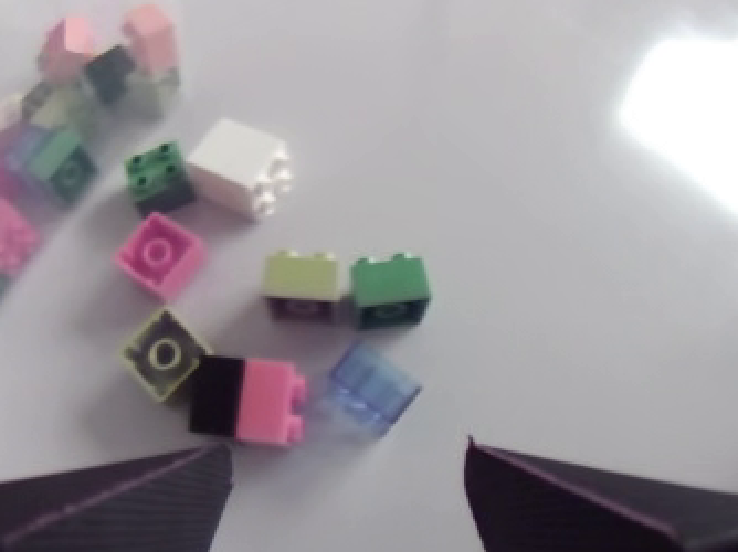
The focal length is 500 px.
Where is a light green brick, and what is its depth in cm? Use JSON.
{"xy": [303, 281], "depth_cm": 20.4}
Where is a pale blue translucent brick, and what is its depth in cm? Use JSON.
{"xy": [372, 385], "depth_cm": 19.0}
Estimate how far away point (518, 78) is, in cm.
29.0
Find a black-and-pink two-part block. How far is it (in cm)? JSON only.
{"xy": [248, 398], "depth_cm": 18.8}
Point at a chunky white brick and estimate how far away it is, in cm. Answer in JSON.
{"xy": [239, 164], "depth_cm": 22.6}
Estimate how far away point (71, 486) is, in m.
0.059
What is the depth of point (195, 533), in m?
0.086
